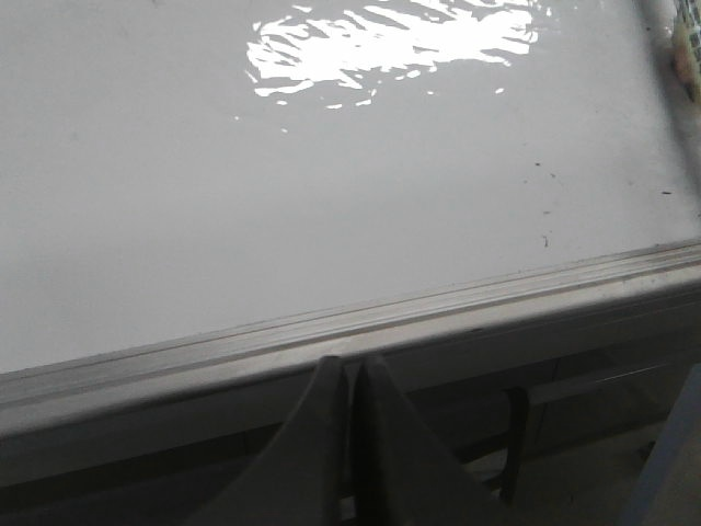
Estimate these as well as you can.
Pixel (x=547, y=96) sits 22.1 centimeters from the camera.
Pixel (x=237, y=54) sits 20.6 centimeters from the camera.
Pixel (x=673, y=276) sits 21.7 centimeters from the camera.
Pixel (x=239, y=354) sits 18.9 centimeters from the camera.
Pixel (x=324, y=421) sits 8.5 centimeters from the camera.
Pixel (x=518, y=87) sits 22.0 centimeters from the camera.
